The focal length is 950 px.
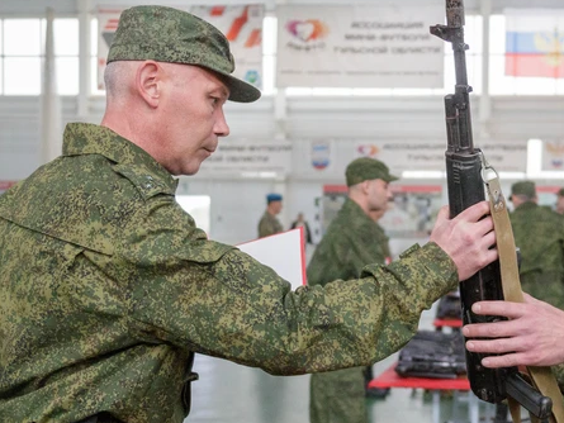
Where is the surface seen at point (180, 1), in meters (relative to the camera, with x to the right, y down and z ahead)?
(-2.19, -4.61, 21.57)

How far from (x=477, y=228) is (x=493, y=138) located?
754 inches

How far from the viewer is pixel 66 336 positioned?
187 cm

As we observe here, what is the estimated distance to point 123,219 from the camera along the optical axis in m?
1.81

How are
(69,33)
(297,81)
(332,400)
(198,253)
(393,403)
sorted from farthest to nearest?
1. (69,33)
2. (297,81)
3. (393,403)
4. (332,400)
5. (198,253)

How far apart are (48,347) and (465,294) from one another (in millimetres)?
855

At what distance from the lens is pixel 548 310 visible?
1.86 meters

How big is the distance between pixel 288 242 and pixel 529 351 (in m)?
1.38

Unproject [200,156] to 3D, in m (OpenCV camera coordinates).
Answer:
(-0.17, -0.12, 2.12)

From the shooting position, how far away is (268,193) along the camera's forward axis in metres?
22.3

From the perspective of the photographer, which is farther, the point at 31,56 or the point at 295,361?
the point at 31,56

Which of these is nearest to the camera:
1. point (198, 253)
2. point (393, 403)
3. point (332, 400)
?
point (198, 253)

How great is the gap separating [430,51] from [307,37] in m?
1.92

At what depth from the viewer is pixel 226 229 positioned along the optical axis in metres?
22.8

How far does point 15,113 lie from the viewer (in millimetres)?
23813

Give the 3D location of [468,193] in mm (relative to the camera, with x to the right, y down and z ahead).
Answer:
(396, -40, 1991)

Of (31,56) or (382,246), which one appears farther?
(31,56)

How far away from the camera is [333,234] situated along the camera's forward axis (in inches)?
225

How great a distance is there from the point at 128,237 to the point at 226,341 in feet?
0.86

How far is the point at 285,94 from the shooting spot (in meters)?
22.3

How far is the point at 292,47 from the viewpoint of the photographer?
14.7 m

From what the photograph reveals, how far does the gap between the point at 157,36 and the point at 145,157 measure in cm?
25

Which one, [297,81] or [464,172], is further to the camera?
[297,81]
